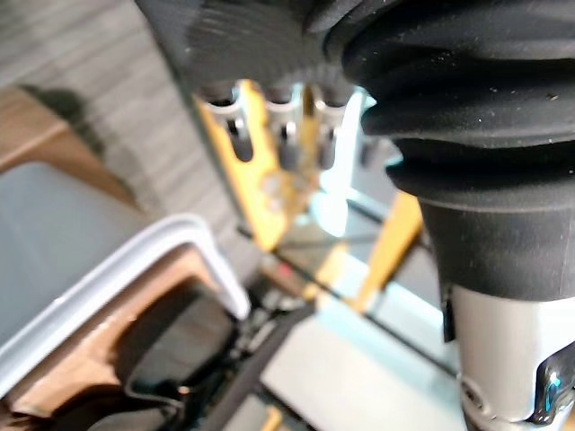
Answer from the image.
please estimate depth for the point at (111, 285)
(in millimetres)
=> 258 millimeters.
What depth does the camera see the point at (101, 360) at (millimetres)?
=> 292 millimeters.
Estimate how far the point at (429, 218) lies from the point at (457, 279) in the physical scene. (in millimetres)
=> 18 millimeters.
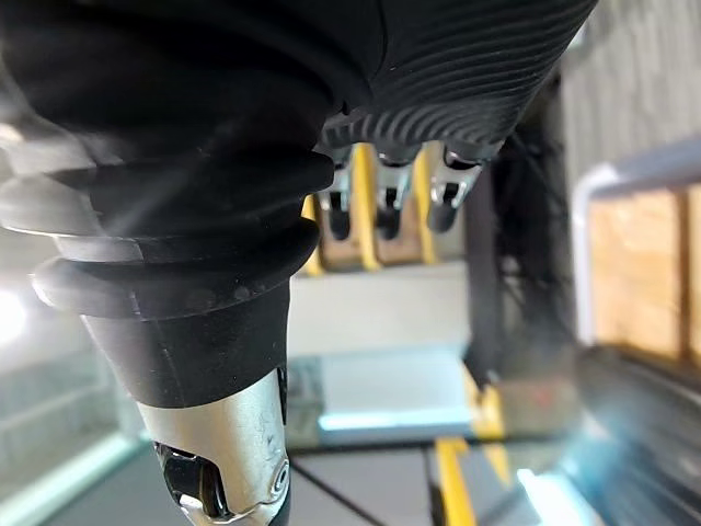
please estimate depth for the point at (593, 66)
(in millimetres)
=> 1079 millimeters.
What depth does the camera see the point at (484, 113) at (millimetres)?
=> 86 millimeters.
Estimate how far the point at (426, 27) lies from the point at (216, 20) in the physical scene. (in millimetres)
=> 35 millimeters.
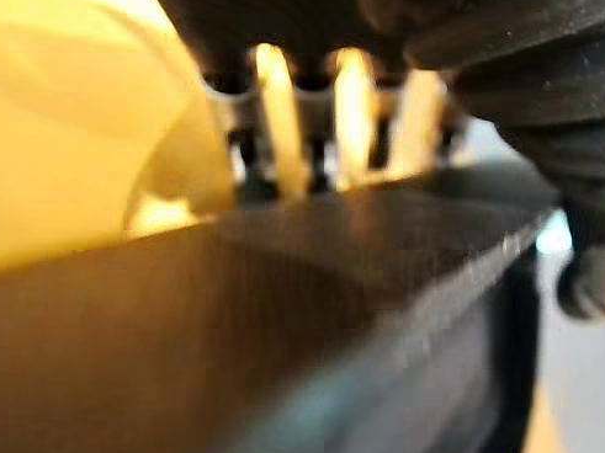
please estimate depth for the point at (375, 244)
(in millimetres)
=> 49 millimeters.
What depth does the camera see the point at (367, 30) at (millimetres)?
=> 61 millimeters.
Estimate how far the point at (367, 30) lies from the point at (72, 276) in the physical scene. (in millimetres)
=> 72 millimeters.
